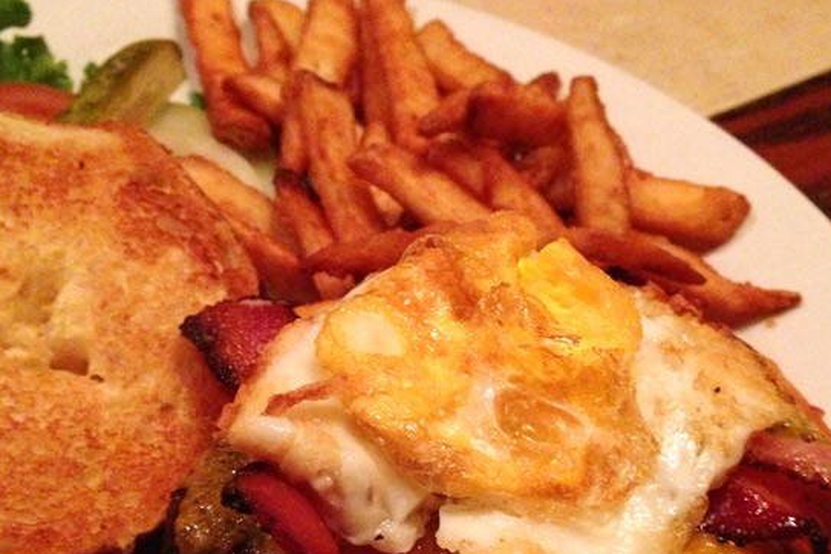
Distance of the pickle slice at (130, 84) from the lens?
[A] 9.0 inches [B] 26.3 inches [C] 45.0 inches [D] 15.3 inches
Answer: [D]
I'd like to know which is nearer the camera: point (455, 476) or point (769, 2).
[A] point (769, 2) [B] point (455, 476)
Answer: [B]
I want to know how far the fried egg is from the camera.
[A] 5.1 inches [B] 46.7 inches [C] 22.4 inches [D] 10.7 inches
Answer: [D]
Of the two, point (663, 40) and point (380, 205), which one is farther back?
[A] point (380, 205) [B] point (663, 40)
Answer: [B]
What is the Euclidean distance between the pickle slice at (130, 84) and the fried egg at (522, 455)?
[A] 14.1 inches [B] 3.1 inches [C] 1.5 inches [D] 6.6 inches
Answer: [D]
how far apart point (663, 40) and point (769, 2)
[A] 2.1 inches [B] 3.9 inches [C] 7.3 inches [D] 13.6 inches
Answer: [A]
